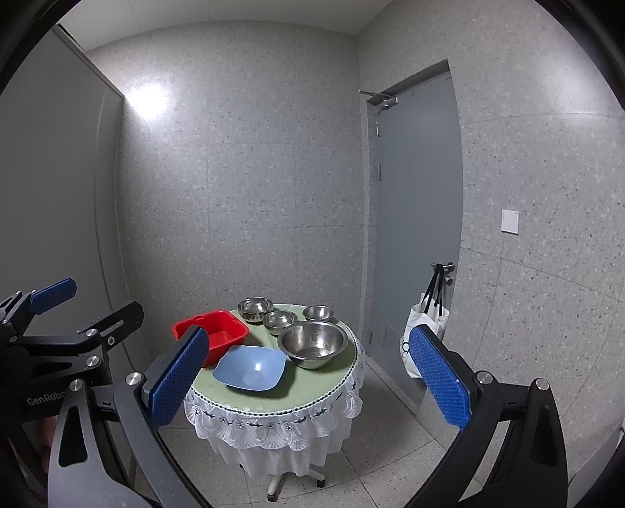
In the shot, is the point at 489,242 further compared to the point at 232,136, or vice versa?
the point at 232,136

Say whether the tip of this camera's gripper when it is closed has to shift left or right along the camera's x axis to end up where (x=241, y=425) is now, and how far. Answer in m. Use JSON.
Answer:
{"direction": "left", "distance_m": 0.159}

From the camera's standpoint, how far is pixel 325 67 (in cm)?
134.2

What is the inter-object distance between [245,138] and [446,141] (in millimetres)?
1155

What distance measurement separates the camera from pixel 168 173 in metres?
1.268

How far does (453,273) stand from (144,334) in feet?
6.719

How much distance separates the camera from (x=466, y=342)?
88.4 cm

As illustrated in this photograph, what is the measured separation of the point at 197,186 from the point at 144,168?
1.306ft

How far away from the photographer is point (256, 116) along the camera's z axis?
1.327 meters

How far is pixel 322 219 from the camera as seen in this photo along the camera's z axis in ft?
5.410

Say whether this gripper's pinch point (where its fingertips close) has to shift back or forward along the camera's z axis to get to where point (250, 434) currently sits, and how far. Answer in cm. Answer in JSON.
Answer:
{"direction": "forward", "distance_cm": 35.7}

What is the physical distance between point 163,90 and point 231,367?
64.99 inches

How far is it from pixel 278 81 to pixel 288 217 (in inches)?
37.69

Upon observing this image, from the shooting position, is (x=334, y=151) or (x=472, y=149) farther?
(x=334, y=151)

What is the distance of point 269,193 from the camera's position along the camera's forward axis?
1500 mm

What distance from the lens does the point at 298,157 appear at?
4.877ft

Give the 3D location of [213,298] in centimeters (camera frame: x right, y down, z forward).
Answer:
(-63.0, 26.3, 154.9)

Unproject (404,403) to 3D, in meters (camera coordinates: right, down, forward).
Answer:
(0.702, 1.023, 1.407)

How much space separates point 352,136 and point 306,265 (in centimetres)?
98.7

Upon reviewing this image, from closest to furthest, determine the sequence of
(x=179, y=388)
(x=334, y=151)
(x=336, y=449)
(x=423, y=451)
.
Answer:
(x=179, y=388) → (x=336, y=449) → (x=423, y=451) → (x=334, y=151)

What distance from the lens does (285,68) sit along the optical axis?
4.179 ft

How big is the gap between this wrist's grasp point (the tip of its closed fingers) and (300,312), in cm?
90.3

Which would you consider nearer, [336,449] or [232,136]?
[336,449]

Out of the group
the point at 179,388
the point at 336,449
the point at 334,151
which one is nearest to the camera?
the point at 179,388

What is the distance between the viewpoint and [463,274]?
91.0 cm

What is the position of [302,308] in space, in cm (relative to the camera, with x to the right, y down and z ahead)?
(-1.5, 21.0, 104.8)

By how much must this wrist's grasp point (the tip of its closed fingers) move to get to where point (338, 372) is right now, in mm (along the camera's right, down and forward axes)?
(93, 288, 508)
